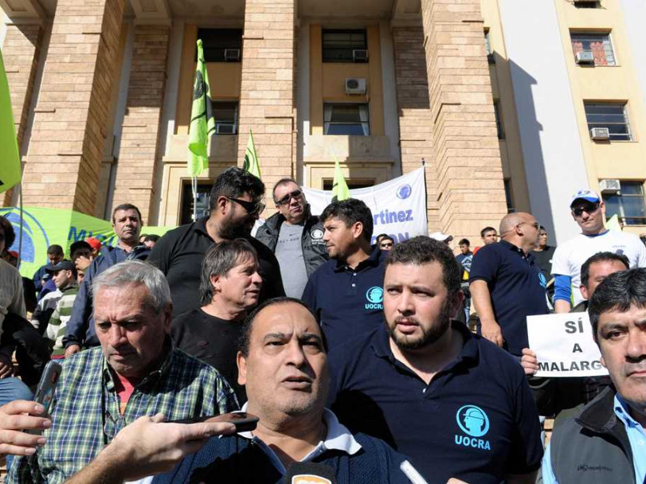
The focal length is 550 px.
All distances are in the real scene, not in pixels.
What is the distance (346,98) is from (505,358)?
16204 mm

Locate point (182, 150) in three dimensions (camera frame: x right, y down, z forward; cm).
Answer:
(-440, -286, 1708)

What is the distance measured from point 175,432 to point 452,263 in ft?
5.50

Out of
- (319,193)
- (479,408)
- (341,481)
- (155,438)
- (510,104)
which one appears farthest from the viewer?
(510,104)

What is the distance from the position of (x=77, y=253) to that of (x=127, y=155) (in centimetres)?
1100

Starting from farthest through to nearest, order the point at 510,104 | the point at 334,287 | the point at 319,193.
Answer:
1. the point at 510,104
2. the point at 319,193
3. the point at 334,287

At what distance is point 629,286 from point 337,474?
1464 mm

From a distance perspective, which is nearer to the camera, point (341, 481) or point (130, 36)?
point (341, 481)

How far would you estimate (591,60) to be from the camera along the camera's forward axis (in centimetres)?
1841

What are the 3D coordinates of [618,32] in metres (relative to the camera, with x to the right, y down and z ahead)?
(10.14, -7.21, 19.03)

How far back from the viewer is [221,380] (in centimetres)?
254

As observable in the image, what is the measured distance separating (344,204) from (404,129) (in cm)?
1331

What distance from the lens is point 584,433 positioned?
2262 mm

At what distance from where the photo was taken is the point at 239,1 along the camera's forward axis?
1804 cm

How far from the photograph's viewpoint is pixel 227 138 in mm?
17283

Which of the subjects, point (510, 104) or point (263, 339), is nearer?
point (263, 339)

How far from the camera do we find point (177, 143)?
1722cm

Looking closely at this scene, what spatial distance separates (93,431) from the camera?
229cm

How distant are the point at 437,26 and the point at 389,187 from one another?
545cm

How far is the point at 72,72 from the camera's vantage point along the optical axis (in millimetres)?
13557

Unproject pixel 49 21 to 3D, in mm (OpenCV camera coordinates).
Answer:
(-9226, -7464, 18308)

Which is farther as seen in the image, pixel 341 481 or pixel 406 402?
pixel 406 402

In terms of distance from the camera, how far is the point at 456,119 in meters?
13.0
